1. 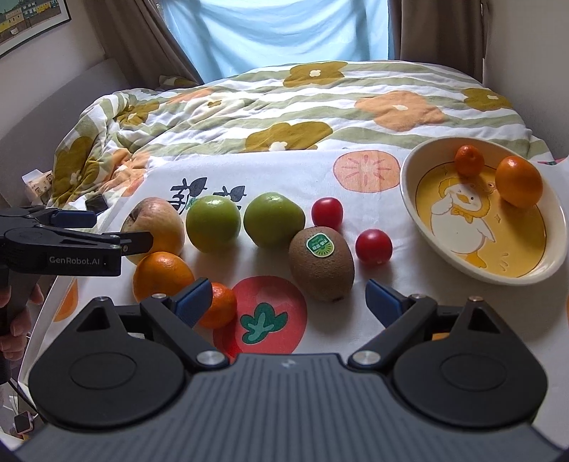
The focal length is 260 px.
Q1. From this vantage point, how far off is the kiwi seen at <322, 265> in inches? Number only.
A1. 7.6

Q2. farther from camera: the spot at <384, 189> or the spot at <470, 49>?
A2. spot at <470, 49>

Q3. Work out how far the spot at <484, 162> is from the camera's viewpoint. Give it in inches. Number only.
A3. 10.2

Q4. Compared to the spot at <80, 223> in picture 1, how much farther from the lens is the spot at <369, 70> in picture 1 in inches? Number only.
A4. 29.3

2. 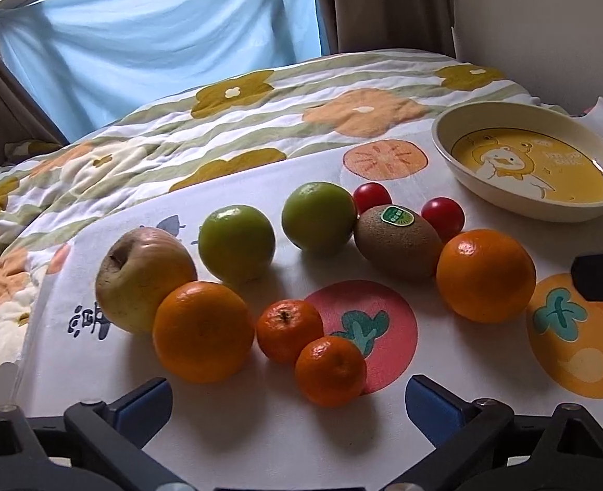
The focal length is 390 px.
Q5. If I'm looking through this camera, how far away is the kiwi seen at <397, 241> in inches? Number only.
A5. 9.5

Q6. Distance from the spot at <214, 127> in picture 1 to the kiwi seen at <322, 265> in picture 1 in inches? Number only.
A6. 33.3

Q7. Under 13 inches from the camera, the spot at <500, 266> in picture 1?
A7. yes

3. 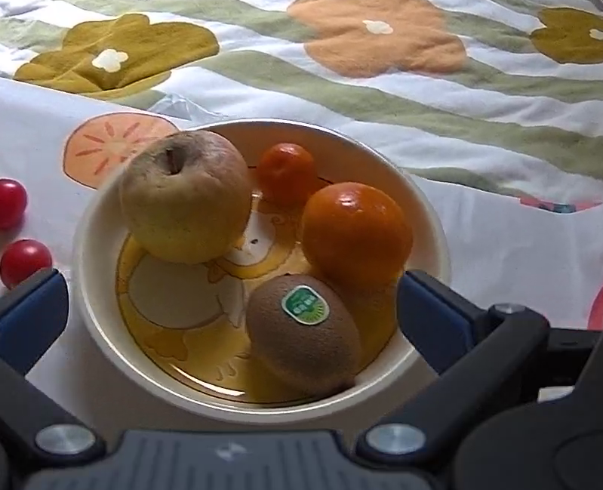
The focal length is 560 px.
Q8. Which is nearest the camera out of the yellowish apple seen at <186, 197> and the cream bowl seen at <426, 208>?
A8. yellowish apple

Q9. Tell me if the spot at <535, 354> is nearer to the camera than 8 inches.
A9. yes

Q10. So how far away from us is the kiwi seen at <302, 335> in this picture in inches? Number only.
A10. 10.2

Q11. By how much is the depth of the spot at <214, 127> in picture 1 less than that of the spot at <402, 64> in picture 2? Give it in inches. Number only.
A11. 9.7

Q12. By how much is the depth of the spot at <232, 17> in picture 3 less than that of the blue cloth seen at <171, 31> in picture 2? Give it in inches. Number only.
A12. 21.0

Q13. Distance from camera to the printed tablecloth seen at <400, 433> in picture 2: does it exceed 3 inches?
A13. yes

